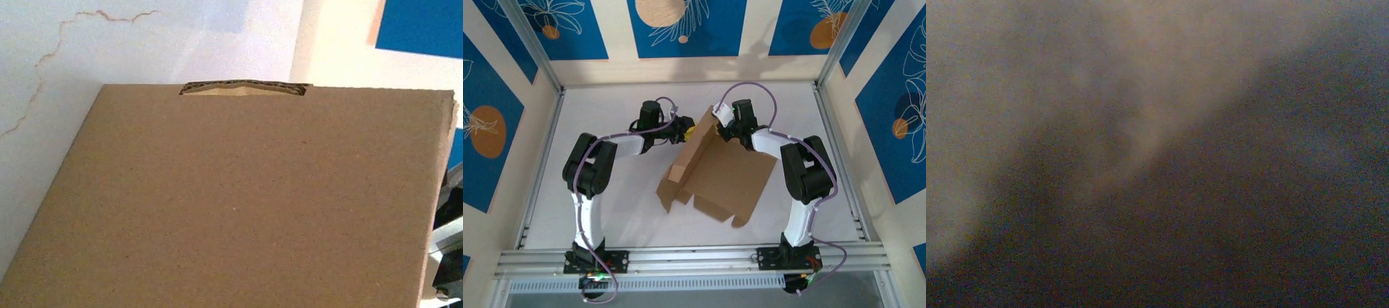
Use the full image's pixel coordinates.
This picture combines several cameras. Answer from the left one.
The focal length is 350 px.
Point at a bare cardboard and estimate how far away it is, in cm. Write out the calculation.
Pixel: (240, 213)
Endpoints: (17, 250), (425, 250)
Span in pixels = 425 - 17 = 408 px
Physical span: about 16.4 cm
Distance = focal length * physical span / span in pixels = 350 * 16.4 / 408 = 14.1 cm
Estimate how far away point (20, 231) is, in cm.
14.9
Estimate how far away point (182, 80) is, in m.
0.251
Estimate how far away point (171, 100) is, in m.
0.165
